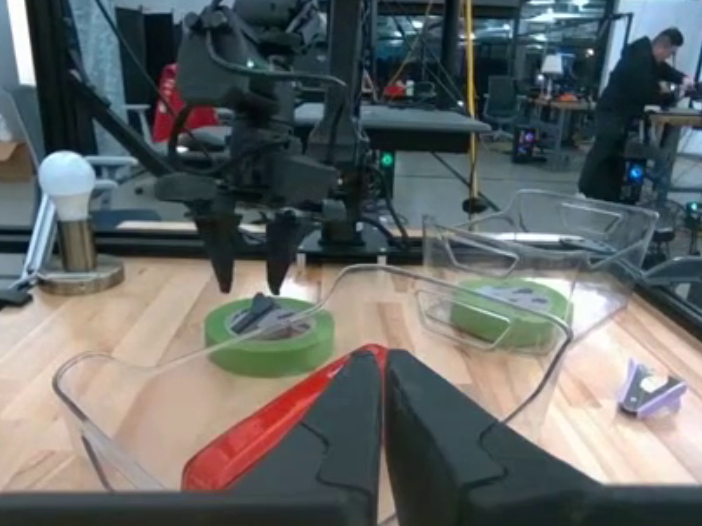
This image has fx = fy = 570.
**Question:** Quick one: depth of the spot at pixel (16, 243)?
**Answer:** 29.7 inches from the camera.

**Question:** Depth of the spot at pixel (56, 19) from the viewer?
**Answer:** Its depth is about 25.8 inches.

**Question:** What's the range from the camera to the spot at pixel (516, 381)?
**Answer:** That's 19.2 inches.

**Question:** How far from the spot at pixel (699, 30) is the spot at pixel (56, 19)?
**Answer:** It's about 222.6 inches.

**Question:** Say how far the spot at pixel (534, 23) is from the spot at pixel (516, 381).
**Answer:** Looks like 220.8 inches.

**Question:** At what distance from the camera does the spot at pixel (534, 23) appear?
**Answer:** Depth: 210.5 inches.

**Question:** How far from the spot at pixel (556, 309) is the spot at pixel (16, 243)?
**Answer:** Roughly 27.4 inches.

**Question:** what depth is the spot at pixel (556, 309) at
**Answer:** About 23.0 inches.

